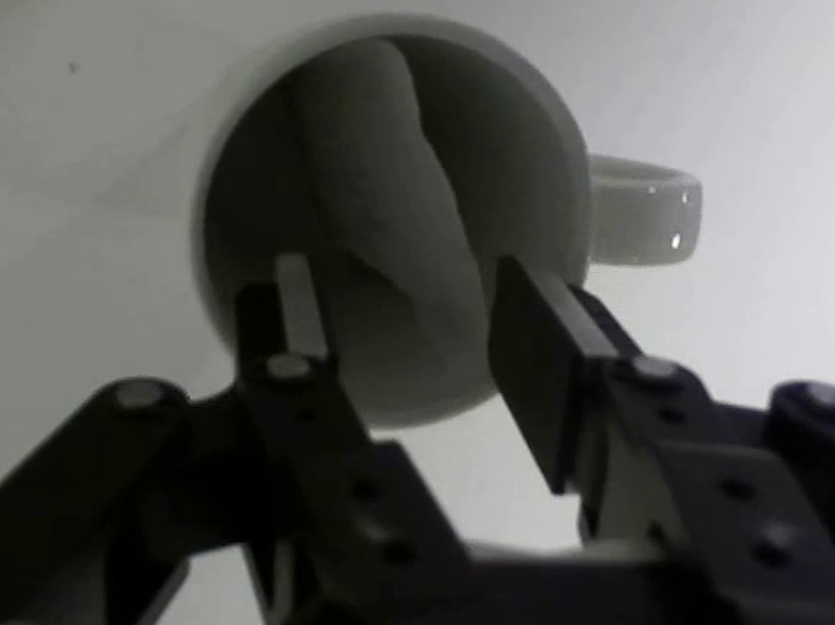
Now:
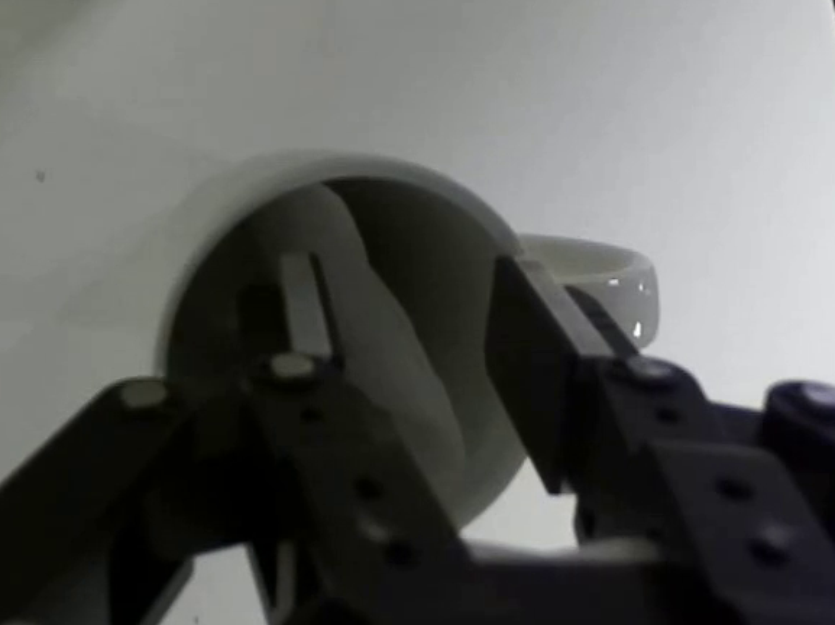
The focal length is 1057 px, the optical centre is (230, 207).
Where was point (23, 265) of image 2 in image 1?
[54, 157]
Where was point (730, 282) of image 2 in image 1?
[771, 202]
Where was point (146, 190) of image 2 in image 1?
[179, 85]
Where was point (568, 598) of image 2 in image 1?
on the gripper
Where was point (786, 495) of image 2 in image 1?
on the gripper
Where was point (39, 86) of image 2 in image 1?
out of view
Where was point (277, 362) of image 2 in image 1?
on the gripper
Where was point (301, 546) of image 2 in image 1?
on the gripper
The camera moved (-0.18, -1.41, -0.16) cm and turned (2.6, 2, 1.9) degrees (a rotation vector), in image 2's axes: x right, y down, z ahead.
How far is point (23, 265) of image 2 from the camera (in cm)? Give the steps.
Same point in image 1: (54, 157)
Lens distortion: small
Without the rotation = (54, 157) rotated by (-2.6, -2, -1.9) degrees = (15, 211)
Disparity in y = 211 - 265 = -54 px
Pixels from centre = 211 - 207 = 4 px
Depth = (focal length * move down - pixels from centre * move ahead) / disparity = (1057 * (-1.41) - 4 * (-0.16)) / (-54) = (-1490.37 - (-0.64)) / (-54) = -1489.73 / (-54) = 27.6 cm
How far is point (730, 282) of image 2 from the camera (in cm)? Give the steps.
Same point in image 1: (771, 202)
Lens distortion: small
Without the rotation = (771, 202) rotated by (-2.6, -2, -1.9) degrees = (726, 233)
Disparity in y = 233 - 282 = -49 px
Pixels from centre = 233 - 207 = 26 px
Depth = (focal length * move down - pixels from centre * move ahead) / disparity = (1057 * (-1.41) - 26 * (-0.16)) / (-49) = (-1490.37 - (-4.16)) / (-49) = -1486.21 / (-49) = 30.3 cm
